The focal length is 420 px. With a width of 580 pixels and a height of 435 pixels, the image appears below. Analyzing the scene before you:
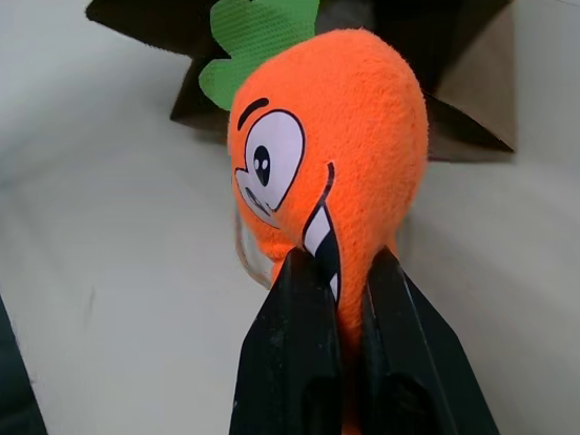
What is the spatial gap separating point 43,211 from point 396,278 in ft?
0.89

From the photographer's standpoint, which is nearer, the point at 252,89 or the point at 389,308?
the point at 389,308

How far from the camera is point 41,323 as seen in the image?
0.23 m

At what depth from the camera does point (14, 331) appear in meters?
0.23

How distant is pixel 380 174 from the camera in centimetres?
7.5

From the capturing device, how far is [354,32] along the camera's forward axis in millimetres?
86

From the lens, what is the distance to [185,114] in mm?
275

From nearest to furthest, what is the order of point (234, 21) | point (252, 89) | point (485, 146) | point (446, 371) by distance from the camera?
point (446, 371) < point (252, 89) < point (234, 21) < point (485, 146)

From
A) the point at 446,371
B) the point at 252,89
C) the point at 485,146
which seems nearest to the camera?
the point at 446,371

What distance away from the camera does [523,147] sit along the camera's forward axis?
0.21 metres

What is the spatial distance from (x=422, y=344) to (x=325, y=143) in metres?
0.04

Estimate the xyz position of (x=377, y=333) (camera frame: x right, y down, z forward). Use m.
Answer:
(0.013, 0.018, 0.063)

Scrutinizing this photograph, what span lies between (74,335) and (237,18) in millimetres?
184

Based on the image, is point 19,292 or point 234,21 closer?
point 234,21

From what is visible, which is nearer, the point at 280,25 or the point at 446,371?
the point at 446,371

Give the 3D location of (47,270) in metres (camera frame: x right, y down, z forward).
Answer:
(-0.145, 0.032, 0.248)

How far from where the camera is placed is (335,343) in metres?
0.06

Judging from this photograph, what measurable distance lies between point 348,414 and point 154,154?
0.24 m

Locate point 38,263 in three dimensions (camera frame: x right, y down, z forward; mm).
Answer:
(-153, 28, 252)

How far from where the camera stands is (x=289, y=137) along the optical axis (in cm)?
8.5

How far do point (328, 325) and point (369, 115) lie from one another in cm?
3.8

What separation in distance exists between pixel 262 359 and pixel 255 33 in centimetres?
11.2

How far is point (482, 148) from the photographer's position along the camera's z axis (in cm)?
21.7
